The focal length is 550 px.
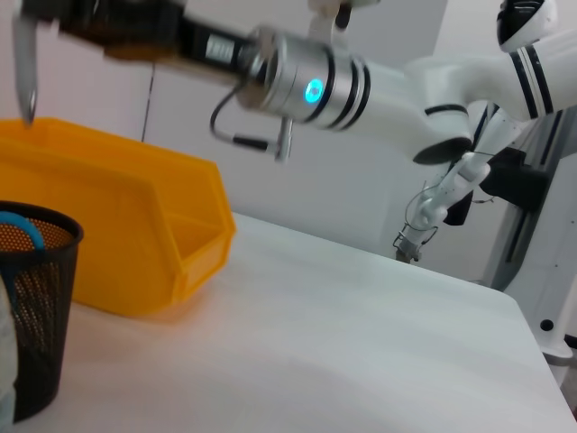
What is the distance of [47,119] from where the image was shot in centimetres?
53.6

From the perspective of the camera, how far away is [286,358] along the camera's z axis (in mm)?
446

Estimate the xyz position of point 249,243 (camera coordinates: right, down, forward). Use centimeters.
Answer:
(-4.3, 3.1, 69.9)

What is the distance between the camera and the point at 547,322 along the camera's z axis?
1906 millimetres

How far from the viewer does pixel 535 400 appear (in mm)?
481

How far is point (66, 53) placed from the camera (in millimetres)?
637

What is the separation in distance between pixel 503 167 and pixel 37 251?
1.813m

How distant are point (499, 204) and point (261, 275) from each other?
2.104 meters

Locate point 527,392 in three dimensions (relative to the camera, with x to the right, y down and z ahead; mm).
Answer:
(217, 155, 493)

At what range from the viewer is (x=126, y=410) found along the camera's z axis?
0.342 m

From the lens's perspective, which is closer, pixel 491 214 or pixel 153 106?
pixel 153 106

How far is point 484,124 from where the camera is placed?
6.301 ft

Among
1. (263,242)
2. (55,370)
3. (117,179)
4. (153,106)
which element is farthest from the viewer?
(153,106)

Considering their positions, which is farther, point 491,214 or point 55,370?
point 491,214

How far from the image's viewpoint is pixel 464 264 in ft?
8.341

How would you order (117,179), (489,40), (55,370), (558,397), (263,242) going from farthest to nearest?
(489,40)
(263,242)
(558,397)
(117,179)
(55,370)

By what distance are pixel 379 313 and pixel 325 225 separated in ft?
0.899

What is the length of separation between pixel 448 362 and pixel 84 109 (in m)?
0.524

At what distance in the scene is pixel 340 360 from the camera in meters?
0.465

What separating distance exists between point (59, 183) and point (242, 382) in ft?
0.656

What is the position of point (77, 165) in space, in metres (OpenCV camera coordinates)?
(-0.150, -0.039, 0.404)

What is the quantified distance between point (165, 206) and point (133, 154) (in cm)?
5.7

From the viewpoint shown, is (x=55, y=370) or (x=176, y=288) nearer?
(x=55, y=370)
